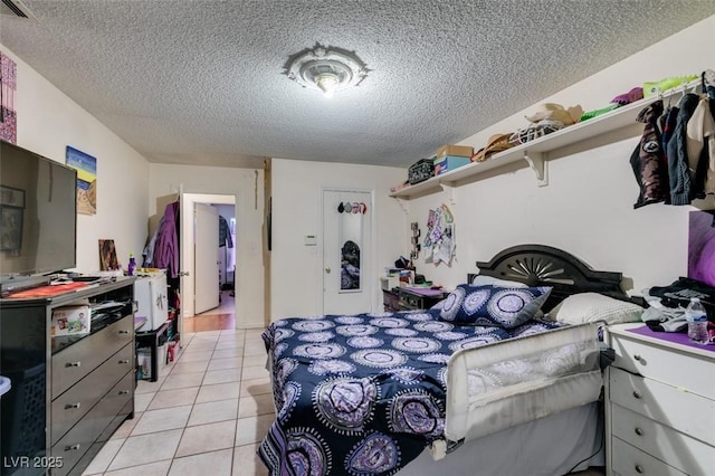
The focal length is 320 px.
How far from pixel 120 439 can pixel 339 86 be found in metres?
2.77

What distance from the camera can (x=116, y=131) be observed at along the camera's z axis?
3.17 m

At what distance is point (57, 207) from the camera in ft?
6.14

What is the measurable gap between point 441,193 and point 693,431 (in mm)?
2884

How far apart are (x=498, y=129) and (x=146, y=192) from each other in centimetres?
447

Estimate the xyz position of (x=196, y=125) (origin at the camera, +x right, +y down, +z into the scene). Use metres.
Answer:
(-1.52, -1.06, 3.01)

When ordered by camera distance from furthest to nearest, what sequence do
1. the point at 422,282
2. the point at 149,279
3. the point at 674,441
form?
the point at 422,282 → the point at 149,279 → the point at 674,441

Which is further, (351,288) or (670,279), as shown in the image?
(351,288)

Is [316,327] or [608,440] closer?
[608,440]

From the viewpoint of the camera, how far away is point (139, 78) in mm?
2141

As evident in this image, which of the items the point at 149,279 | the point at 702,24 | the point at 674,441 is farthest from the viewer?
the point at 149,279

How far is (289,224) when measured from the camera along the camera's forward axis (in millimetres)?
4246

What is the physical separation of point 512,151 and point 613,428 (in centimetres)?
182

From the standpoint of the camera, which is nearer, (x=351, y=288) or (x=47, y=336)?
(x=47, y=336)

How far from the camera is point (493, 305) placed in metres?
2.20

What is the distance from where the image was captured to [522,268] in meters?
2.63

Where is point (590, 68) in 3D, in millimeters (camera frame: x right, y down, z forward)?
(1501, -1091, 2051)

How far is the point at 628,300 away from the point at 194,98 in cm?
325

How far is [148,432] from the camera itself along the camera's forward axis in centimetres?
216

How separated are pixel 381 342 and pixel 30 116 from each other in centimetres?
264

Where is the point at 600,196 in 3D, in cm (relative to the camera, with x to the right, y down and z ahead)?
(159, -27, 209)

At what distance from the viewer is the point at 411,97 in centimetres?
245

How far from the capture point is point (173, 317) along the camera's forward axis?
12.5 ft
